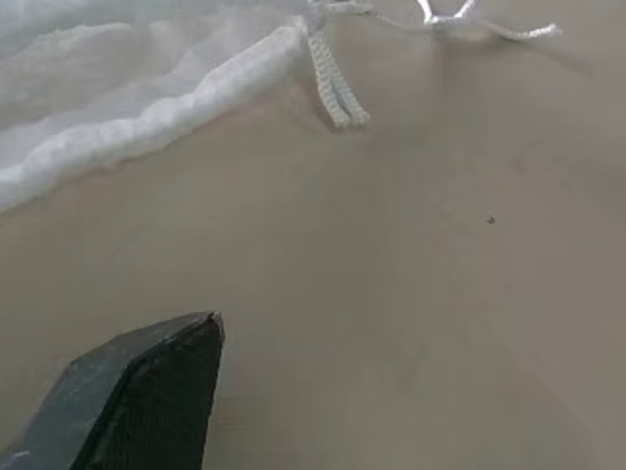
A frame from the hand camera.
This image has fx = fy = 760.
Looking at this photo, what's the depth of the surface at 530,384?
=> 0.159 meters.
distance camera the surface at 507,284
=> 0.179 meters.
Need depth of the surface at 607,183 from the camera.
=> 0.207 meters.
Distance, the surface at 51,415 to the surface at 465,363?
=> 0.109 meters.
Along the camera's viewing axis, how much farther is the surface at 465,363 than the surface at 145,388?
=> 0.088 meters.
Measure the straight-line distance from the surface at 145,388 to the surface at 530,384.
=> 0.107 meters.
